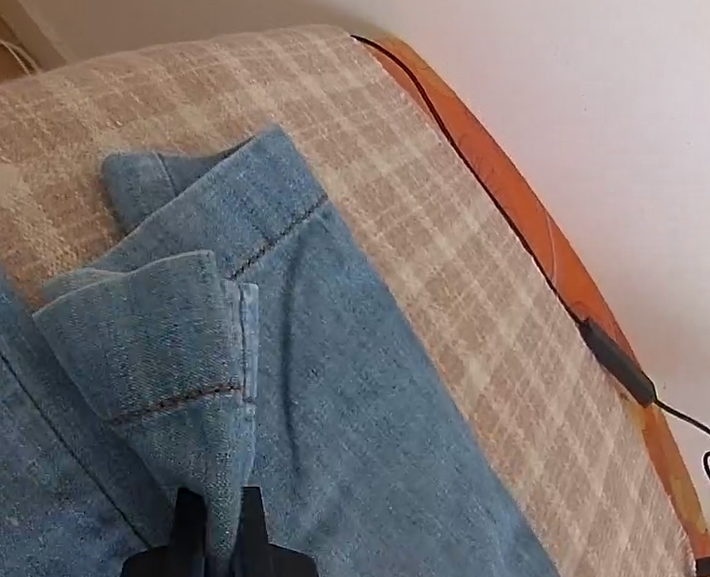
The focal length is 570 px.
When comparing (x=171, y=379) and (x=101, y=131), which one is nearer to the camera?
(x=171, y=379)

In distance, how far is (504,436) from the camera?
227 millimetres

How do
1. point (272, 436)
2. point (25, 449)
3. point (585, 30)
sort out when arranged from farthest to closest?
point (585, 30)
point (272, 436)
point (25, 449)

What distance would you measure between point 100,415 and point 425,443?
11.5cm

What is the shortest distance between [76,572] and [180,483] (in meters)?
0.030

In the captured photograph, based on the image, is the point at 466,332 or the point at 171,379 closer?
the point at 171,379

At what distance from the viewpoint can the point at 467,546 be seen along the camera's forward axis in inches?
7.10

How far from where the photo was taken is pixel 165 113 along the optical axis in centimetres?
18.6

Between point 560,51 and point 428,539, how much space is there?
1.057 ft

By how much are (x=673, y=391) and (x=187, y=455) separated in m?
0.412

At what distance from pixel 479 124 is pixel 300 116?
201mm

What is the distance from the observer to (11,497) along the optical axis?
0.313 ft

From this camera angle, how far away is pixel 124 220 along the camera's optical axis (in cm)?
15.0

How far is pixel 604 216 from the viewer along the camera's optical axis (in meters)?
0.381

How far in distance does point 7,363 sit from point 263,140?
12.3cm

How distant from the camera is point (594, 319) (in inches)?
14.57

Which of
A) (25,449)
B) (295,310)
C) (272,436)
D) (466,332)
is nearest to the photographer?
(25,449)

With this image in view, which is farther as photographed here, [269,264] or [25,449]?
[269,264]

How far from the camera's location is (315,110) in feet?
0.829

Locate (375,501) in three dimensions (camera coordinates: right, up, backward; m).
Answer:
(0.008, -0.063, -0.163)

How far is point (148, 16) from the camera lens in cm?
50.5

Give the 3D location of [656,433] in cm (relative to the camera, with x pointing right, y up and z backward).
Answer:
(22.6, -9.5, -36.8)

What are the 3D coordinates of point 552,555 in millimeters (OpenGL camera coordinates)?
(90, -108, -216)
